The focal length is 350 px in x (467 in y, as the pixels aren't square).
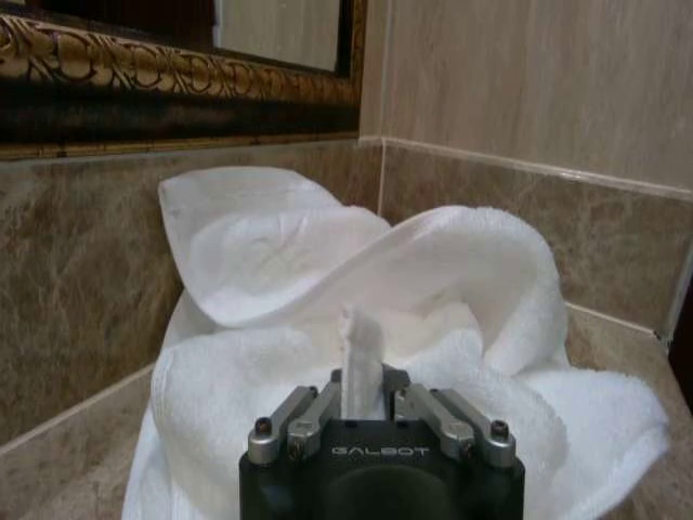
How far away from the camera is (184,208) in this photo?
24.3cm

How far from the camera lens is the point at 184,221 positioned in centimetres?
24.1

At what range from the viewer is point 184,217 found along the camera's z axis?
242 mm

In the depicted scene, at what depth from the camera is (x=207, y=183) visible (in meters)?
0.255

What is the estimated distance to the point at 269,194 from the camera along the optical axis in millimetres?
286

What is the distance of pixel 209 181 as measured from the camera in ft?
0.841

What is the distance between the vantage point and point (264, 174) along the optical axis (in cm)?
29.0

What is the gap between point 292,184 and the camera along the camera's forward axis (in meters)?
0.306

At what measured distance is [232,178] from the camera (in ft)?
0.881
